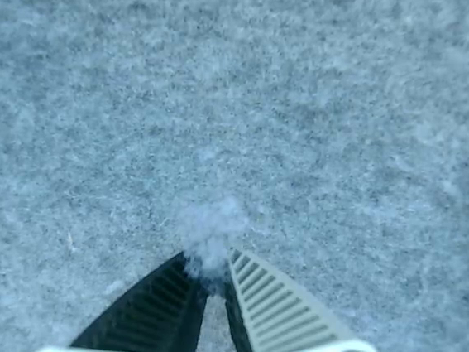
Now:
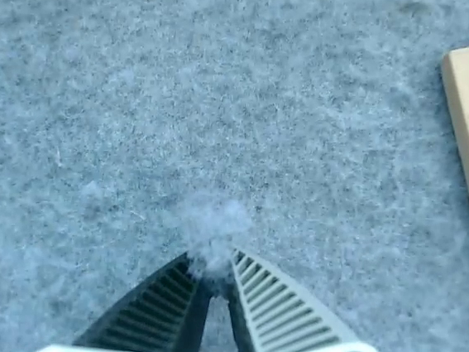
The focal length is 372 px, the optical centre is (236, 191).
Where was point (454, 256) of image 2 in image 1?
[459, 347]
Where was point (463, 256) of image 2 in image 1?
[467, 347]
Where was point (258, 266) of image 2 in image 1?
on the gripper
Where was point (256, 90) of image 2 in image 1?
[286, 178]
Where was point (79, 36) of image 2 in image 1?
[73, 96]
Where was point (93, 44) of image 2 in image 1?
[93, 108]
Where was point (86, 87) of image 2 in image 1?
[91, 162]
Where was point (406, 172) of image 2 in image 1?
[433, 273]
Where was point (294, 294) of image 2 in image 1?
on the gripper
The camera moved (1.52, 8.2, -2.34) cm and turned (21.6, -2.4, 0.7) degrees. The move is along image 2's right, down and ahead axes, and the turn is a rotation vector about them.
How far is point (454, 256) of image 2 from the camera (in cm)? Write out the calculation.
Match in image 1: (459, 347)
Lens distortion: small
With the camera's turn undone = (459, 347) rotated by (-21.6, 2.4, -0.7) degrees = (555, 560)
Shift in y = 560 - 256 = 304 px
Pixels from centre = 560 - 191 = 369 px
Depth = (focal length * move down - pixels from centre * move ahead) / shift = (372 * 8.2 - 369 * (-2.34)) / 304 = (3050.4 - (-863.46)) / 304 = 3913.86 / 304 = 12.9 cm
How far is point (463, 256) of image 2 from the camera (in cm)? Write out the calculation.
Match in image 1: (467, 347)
Lens distortion: small
With the camera's turn undone = (467, 347) rotated by (-21.6, 2.4, -0.7) degrees = (566, 560)
Shift in y = 560 - 256 = 304 px
Pixels from centre = 560 - 191 = 369 px
Depth = (focal length * move down - pixels from centre * move ahead) / shift = (372 * 8.2 - 369 * (-2.34)) / 304 = (3050.4 - (-863.46)) / 304 = 3913.86 / 304 = 12.9 cm
